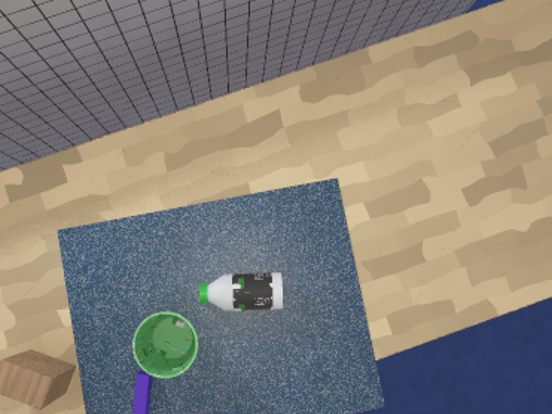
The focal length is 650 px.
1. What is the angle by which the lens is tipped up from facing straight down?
7°.
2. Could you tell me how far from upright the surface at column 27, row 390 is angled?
90°.
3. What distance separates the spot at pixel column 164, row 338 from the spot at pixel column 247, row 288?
17 cm.
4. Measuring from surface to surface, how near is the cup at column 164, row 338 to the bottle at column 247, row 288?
3 cm.
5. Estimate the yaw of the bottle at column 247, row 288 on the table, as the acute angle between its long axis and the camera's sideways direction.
2°.
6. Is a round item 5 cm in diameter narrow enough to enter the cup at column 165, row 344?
Yep.
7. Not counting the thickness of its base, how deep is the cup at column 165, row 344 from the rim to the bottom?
11 cm.
